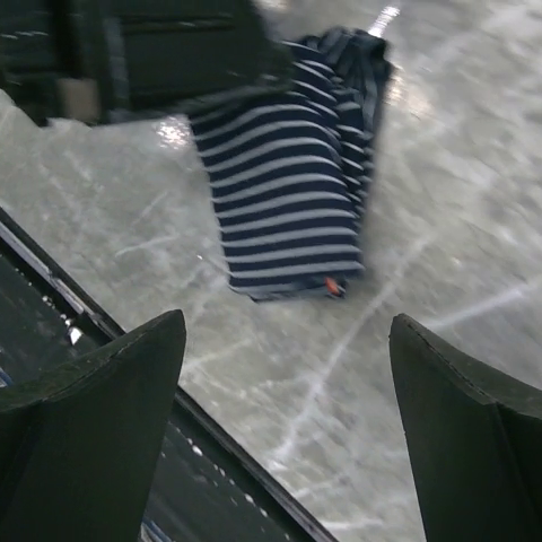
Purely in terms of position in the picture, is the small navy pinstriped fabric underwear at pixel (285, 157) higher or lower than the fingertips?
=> higher
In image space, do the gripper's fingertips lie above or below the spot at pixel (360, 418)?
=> above
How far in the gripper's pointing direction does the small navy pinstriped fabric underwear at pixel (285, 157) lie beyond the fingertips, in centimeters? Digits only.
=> 6.4
